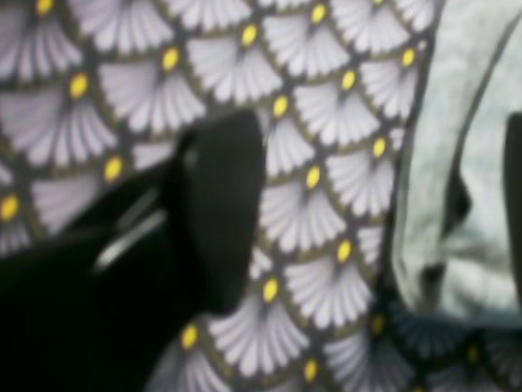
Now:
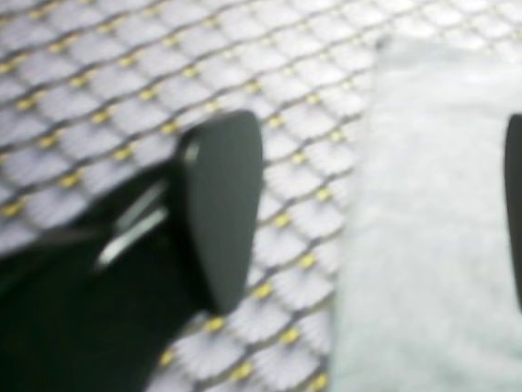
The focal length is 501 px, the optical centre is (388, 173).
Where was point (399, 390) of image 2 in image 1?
[517, 16]
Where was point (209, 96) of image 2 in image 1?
out of view
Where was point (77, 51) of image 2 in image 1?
out of view
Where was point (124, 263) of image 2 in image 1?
on the gripper
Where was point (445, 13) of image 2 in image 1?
out of view
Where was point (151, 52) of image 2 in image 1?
out of view
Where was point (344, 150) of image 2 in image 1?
out of view
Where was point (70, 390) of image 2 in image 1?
on the gripper
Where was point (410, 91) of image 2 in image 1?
out of view
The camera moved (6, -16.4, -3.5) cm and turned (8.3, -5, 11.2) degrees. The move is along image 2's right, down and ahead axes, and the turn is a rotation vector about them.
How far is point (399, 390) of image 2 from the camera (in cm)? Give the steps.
Match in image 1: (517, 16)
Lens distortion: small
Corrected for the turn = (517, 16) rotated by (-8.3, 5, -11.2) degrees = (533, 64)
Disparity in y = 64 − 390 = -326 px
Pixels from centre = 64 − 173 = -109 px
Depth = (focal length × move down − pixels from centre × move ahead) ÷ disparity = (501 × (-16.4) − (-109) × (-3.5)) ÷ (-326) = (-8216.4 − 381.5) ÷ (-326) = -8597.9 ÷ (-326) = 26.4 cm
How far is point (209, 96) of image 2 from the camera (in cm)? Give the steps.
Match in image 1: out of view, so can't triangulate
Depth by eye ≈ 31.2 cm
